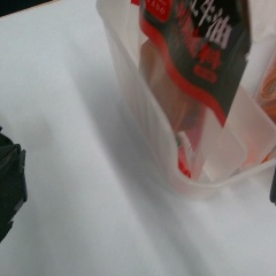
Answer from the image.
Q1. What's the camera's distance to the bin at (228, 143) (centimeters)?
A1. approximately 15.1 cm

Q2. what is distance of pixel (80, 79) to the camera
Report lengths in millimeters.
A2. approximately 249 mm

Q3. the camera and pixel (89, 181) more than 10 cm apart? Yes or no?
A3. yes

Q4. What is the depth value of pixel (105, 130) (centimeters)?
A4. approximately 21.9 cm

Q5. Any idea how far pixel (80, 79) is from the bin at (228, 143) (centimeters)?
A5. approximately 16.1 cm

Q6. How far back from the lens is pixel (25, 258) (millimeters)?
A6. approximately 169 mm

